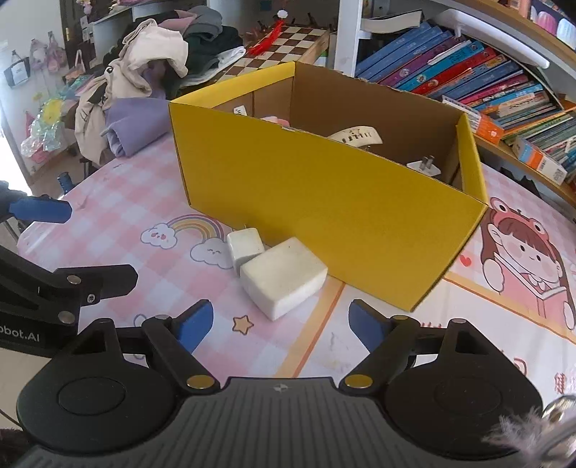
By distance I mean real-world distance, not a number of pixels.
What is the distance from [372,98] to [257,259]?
0.250 metres

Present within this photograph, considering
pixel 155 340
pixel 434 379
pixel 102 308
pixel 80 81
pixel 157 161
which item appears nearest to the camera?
pixel 434 379

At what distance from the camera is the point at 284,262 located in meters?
0.195

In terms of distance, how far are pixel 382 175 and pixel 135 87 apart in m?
0.464

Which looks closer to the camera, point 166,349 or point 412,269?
point 166,349

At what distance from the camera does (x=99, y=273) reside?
113 mm

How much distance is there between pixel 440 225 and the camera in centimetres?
13.5

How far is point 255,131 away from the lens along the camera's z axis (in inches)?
6.42

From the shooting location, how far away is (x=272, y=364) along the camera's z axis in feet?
0.566

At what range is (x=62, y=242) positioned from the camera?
9.22 inches

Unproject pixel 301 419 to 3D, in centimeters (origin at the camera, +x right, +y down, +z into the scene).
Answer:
(0.4, 3.6, 4.5)

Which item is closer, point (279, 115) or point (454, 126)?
point (454, 126)

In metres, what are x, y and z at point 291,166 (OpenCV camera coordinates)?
(0.008, -0.046, 0.167)

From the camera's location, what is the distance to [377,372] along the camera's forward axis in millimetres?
60

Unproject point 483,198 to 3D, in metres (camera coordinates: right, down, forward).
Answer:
(0.112, -0.023, 0.115)

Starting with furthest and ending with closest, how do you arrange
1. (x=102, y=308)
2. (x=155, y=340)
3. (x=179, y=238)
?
(x=179, y=238)
(x=102, y=308)
(x=155, y=340)

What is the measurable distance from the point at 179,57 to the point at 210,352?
0.476 meters

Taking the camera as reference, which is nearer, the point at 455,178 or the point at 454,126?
the point at 455,178

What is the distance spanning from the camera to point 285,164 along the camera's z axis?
16.9cm

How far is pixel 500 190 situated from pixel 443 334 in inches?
17.19

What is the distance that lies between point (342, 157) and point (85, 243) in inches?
10.45

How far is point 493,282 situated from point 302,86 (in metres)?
0.342

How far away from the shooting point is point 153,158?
0.343 metres
